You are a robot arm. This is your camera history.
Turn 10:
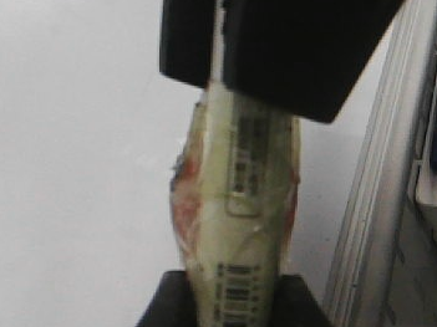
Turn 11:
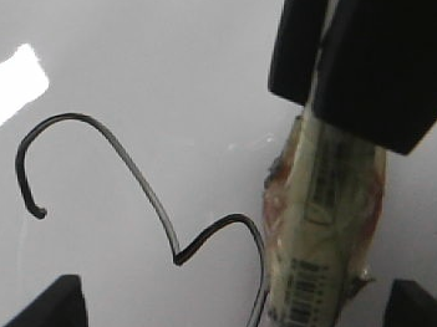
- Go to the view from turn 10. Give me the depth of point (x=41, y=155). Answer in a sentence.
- Its depth is about 20.1 centimetres.
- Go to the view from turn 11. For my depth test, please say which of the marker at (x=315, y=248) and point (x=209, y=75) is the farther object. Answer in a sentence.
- My answer is point (x=209, y=75).
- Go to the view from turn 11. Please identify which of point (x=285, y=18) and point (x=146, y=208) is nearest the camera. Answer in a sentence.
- Point (x=285, y=18) is in front.
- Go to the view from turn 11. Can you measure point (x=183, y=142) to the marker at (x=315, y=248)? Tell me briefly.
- Close to 10.2 centimetres.
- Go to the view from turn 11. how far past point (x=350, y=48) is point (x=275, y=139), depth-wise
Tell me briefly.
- 12.8 centimetres behind.
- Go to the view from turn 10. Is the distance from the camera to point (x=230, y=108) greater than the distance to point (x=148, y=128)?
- No
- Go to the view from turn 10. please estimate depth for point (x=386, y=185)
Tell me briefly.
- 23.0 centimetres from the camera.
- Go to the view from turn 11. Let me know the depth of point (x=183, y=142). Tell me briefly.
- Somewhere near 22.0 centimetres.
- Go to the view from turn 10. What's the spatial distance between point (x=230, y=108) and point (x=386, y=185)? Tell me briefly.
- ~14.4 centimetres
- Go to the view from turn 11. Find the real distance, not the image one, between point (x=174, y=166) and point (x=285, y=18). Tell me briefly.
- Approximately 9.0 centimetres.
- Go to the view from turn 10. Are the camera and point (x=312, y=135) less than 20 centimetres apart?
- No
